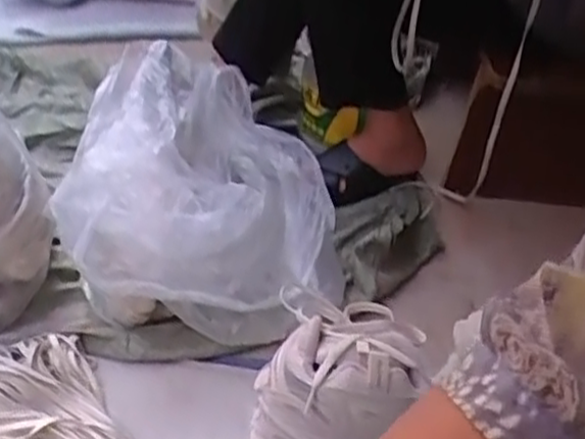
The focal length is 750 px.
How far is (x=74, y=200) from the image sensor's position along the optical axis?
0.908 metres

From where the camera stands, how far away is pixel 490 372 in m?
0.300

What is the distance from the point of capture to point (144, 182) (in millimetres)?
940

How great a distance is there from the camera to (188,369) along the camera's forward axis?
1.006 meters

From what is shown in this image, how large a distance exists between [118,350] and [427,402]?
2.470ft

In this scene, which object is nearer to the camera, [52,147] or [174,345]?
[174,345]

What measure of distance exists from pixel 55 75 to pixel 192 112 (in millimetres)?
511

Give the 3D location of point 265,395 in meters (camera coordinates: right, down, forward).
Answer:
(-0.023, 0.154, 0.659)

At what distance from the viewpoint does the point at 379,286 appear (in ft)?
3.786

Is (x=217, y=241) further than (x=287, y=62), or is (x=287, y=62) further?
(x=287, y=62)

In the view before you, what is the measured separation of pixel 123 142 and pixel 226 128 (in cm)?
16.9

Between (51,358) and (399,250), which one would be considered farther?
(399,250)

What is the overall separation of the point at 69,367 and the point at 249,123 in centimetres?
46.2

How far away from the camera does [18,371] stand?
897 millimetres

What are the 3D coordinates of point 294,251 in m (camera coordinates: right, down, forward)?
(0.003, 0.044, 1.037)

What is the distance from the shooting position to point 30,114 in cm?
143.3

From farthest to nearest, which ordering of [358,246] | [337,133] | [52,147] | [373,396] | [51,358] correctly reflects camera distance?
1. [337,133]
2. [52,147]
3. [358,246]
4. [51,358]
5. [373,396]

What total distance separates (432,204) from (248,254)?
1.610ft

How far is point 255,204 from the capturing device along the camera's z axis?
100.0 centimetres

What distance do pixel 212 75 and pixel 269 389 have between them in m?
0.603

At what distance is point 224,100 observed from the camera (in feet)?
3.836

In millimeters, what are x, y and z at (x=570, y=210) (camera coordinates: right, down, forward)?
(509, -16, 1405)

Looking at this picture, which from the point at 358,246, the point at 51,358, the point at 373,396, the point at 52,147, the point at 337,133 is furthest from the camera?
the point at 337,133
